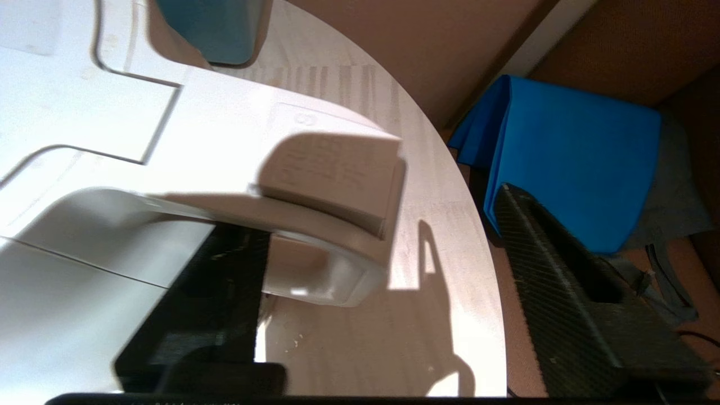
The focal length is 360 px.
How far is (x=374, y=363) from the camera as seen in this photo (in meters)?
0.217

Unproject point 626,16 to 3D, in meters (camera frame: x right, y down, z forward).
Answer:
(0.323, -0.229, 0.435)

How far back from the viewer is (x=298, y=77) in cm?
29.3

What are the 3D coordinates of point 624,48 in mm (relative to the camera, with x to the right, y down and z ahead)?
(351, -208, 476)

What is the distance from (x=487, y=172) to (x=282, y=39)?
40.8 cm

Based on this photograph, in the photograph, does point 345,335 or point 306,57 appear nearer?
point 345,335

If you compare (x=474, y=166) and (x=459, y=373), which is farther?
(x=474, y=166)

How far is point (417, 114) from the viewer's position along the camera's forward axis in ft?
0.968

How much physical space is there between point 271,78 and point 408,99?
11.2 cm

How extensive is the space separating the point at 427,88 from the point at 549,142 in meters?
0.213

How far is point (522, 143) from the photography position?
0.487 meters

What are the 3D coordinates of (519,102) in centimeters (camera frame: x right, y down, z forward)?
(21.1, -13.6, 48.1)

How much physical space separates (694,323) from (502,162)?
1.484 feet

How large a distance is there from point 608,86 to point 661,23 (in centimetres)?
11.8

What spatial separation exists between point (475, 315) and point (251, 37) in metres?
0.253

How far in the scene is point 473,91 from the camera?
62.6 cm

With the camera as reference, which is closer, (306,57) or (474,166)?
(306,57)

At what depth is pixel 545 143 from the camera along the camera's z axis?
1.641 feet

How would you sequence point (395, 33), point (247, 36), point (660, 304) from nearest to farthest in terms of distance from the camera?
1. point (247, 36)
2. point (395, 33)
3. point (660, 304)

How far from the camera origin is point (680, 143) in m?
0.577

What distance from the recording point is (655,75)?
0.510 metres

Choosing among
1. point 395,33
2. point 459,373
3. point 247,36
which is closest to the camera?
point 459,373

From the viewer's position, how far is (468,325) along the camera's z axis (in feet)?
0.752
